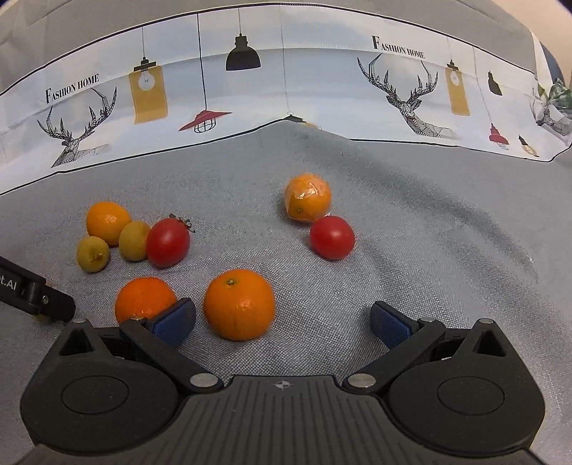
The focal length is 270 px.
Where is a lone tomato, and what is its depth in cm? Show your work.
Position in the image: (331, 237)
Endpoints: (309, 238), (355, 238)
Size in pixels = 355 − 309 = 46 px
Physical size ≈ 3.0 cm
Depth = focal length × physical size ÷ size in pixels = 270 × 3.0 ÷ 46 = 17.6 cm
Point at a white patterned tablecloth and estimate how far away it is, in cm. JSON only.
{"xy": [250, 89], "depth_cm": 38.5}
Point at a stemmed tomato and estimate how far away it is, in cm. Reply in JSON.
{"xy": [167, 242], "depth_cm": 15.5}
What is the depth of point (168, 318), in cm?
9.9
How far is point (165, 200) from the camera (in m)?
0.215
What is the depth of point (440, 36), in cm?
36.7
